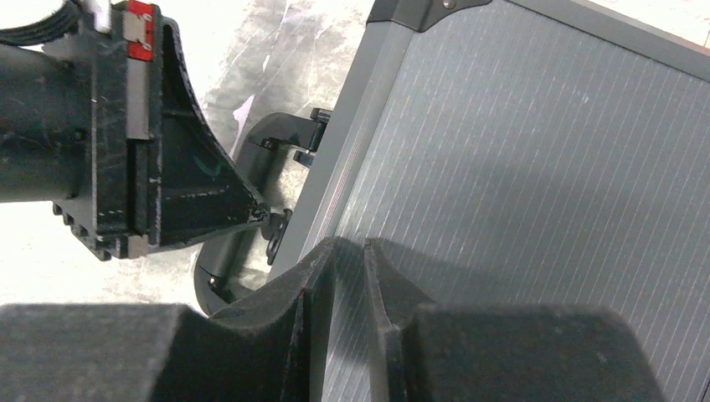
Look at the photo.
Q1. Is the spot at (299,356) more than 3.3 cm from where the picture was taken? Reply YES or NO.
A1. YES

Q2. Please report the distance between the lens and the spot at (376,294). Reply in plain English.
A2. The depth is 8.7 cm.

Q3. Is the distance from the camera to the spot at (490,240) smaller than the distance from the camera to the spot at (331,102)? Reply YES or NO.
A3. YES

Q4. Tell me the distance from the camera to the spot at (478,33). Reply in plain English.
A4. That's 15.2 cm.

Q5. Give me the range from the camera to the spot at (555,199). Reply in plain English.
A5. Approximately 15.3 cm.

Q6. Looking at this photo, what's the depth of the spot at (457,194)? Reply in plain English.
A6. Somewhere near 15.3 cm.

Q7. How much distance lies between the spot at (555,199) and the spot at (299,356), point to point? Reply in plain English.
A7. I get 12.8 cm.

Q8. Please determine how far apart the spot at (457,194) and the spot at (331,102) are. Reply in plain English.
A8. ~13.3 cm

